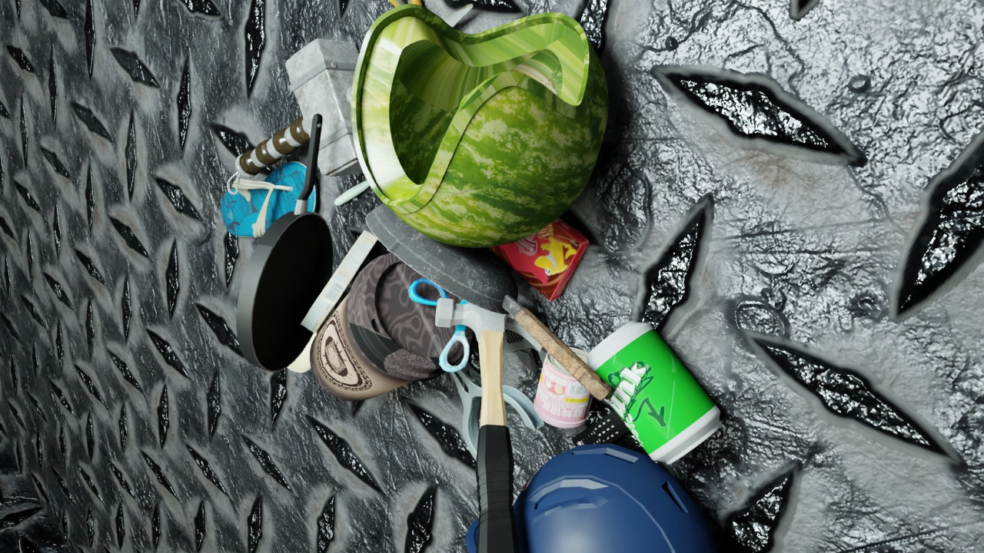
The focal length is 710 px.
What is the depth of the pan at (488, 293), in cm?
78.2
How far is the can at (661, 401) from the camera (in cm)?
75.5
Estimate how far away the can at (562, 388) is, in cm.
84.2
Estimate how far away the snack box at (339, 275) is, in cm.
102.4
